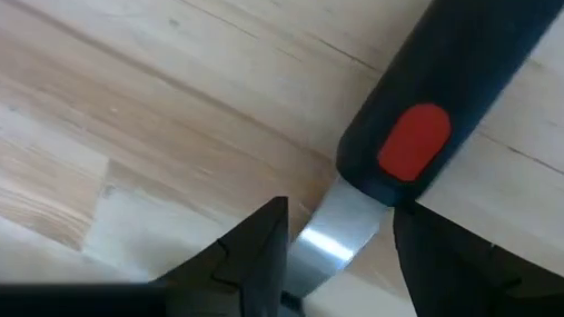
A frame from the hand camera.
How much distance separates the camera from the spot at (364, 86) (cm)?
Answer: 10.2 centimetres
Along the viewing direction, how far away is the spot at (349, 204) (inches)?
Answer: 4.3 inches
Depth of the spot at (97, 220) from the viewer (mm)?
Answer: 136 millimetres
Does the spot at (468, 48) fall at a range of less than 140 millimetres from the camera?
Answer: yes
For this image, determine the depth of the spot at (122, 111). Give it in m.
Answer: 0.117 metres
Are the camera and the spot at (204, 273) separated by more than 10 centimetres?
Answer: no
